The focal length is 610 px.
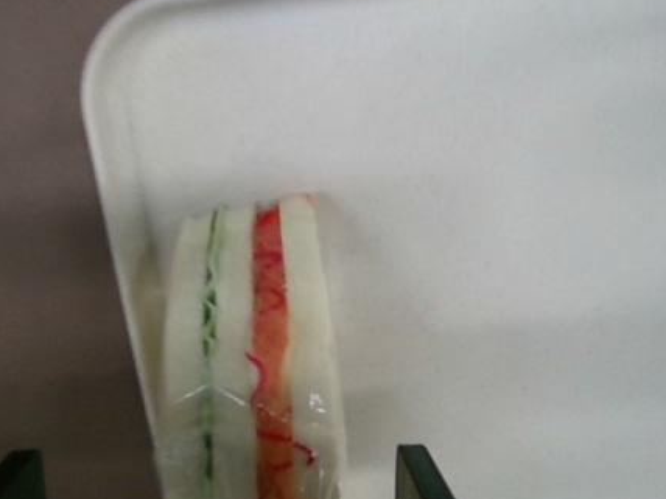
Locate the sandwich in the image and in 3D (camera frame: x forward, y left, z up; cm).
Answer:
(257,406), at (16.7, 2.1, -4.4)

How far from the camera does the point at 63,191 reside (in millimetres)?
211

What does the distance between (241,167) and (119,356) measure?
8.8 centimetres

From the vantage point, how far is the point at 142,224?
21.2 centimetres

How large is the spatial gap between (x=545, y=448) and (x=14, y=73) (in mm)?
237

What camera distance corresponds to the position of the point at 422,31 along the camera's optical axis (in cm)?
19.9

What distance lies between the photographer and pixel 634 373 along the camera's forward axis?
8.97 inches

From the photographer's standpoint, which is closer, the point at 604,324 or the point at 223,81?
the point at 223,81

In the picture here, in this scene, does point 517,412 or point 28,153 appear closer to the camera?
point 28,153

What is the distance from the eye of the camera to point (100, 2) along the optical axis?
19.7 cm

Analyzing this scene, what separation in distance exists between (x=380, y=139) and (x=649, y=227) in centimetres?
9.9

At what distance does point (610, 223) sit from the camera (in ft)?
0.70

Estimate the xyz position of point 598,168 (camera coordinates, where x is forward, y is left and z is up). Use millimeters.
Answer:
(210, -90, 27)

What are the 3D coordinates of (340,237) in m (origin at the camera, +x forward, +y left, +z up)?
(0.215, -0.002, 0.004)

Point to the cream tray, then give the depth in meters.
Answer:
[543, 187], 0.212 meters

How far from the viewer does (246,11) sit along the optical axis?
19.7cm

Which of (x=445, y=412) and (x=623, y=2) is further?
(x=445, y=412)

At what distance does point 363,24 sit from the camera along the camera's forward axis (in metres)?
0.20

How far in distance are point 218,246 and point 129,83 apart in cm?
6.3
